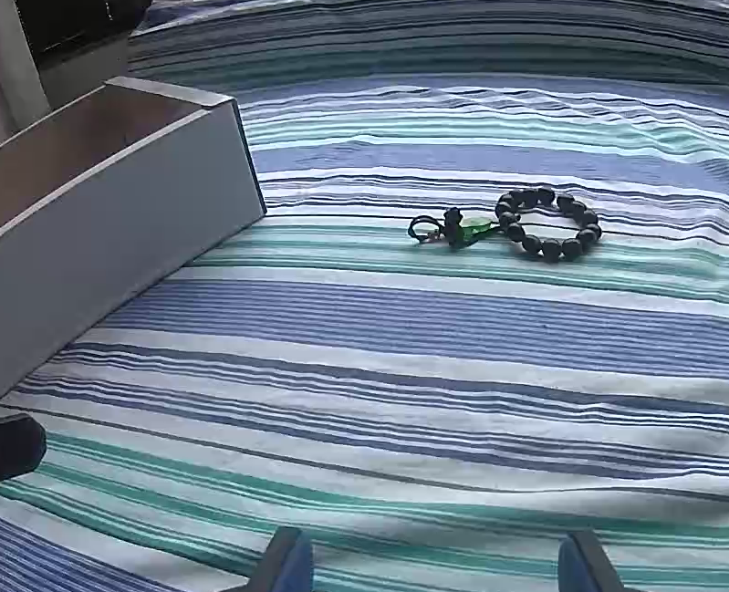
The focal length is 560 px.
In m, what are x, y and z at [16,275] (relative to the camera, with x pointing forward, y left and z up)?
(0.319, 0.229, 0.023)

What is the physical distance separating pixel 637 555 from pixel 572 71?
1.897ft

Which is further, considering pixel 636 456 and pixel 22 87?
pixel 22 87

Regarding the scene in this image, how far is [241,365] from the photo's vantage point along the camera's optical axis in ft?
1.018

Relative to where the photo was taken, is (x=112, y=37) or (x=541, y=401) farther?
(x=112, y=37)

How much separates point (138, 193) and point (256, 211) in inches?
3.91

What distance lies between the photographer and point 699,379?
0.241 meters

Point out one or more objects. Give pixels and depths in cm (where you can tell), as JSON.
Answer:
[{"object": "white box", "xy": [59, 243], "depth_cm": 33.3}, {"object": "black bead bracelet", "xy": [547, 226]}]

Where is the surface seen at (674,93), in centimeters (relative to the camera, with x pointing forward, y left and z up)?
(53.3, -33.5, 24.2)

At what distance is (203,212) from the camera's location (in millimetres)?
399

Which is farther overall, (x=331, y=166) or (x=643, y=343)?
(x=331, y=166)

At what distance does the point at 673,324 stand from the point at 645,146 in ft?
0.761

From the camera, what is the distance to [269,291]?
359 millimetres

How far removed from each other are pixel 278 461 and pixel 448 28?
57.3 cm

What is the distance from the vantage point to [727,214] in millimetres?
345

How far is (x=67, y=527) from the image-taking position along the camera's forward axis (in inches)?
9.63

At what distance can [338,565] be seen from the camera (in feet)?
0.683

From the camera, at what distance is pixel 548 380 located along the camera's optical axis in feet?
0.855
